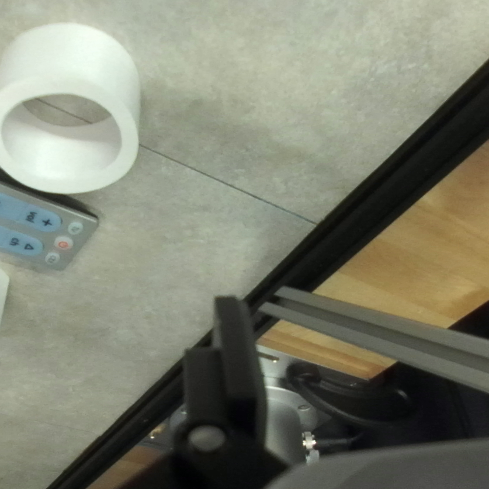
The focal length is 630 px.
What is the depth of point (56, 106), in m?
0.303
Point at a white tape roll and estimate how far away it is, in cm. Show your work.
Position in the image: (62, 59)
Edge pixels: (57, 192), (65, 22)
Apparent span = sqrt((65 - 57)^2 + (192 - 22)^2) = 170 px
Real span: about 7.2 cm
Depth = focal length * real span / apparent span = 630 * 7.2 / 170 = 26.7 cm
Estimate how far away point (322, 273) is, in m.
0.376
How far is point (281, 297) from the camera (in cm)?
38.4
